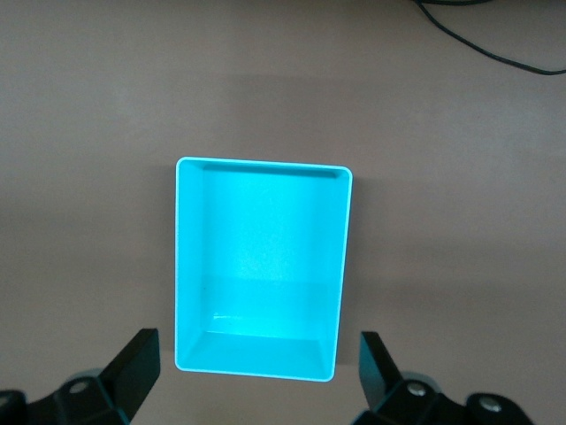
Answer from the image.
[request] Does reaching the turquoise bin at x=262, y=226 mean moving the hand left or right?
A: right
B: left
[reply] B
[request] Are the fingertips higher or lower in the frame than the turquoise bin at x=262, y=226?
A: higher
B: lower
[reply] B
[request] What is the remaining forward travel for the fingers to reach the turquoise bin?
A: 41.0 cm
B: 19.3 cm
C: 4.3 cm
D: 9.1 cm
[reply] A
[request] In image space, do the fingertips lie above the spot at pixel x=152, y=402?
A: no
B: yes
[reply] B
